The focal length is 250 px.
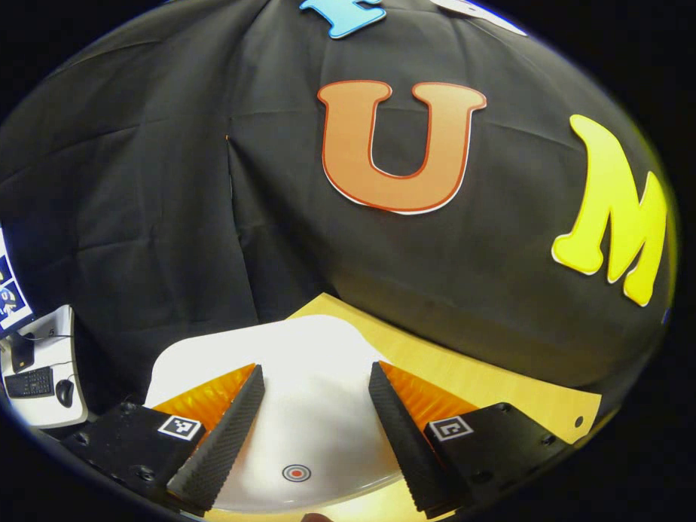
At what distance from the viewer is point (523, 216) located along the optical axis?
0.956ft

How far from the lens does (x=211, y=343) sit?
188 mm

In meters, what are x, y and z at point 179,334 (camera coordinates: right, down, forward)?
(-0.536, 0.265, 0.603)

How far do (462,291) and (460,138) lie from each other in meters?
0.291

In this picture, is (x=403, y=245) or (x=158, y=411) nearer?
(x=158, y=411)

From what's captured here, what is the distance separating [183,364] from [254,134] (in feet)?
1.917

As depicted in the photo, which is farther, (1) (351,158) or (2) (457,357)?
(2) (457,357)

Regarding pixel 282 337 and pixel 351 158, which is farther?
pixel 351 158

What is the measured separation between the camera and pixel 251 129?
49.4cm

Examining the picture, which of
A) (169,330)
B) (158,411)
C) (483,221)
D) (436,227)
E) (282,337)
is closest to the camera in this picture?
(158,411)

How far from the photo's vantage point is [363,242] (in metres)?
0.463

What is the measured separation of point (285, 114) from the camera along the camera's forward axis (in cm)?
44.4

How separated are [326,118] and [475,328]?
549 millimetres

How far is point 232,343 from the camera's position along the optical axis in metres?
0.194

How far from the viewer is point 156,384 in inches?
4.98

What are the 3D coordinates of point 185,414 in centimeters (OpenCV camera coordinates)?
(-7.0, 7.8, 6.8)

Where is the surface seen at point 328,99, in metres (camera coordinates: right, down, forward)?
(-0.028, -0.373, 0.386)

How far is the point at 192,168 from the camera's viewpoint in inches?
19.56

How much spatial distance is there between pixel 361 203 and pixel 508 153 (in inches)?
11.14

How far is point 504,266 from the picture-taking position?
33.3 cm

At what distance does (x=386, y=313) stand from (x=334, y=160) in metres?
0.389

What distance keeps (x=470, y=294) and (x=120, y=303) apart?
884 millimetres

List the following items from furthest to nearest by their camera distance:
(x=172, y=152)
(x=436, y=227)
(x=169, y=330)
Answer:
1. (x=169, y=330)
2. (x=172, y=152)
3. (x=436, y=227)
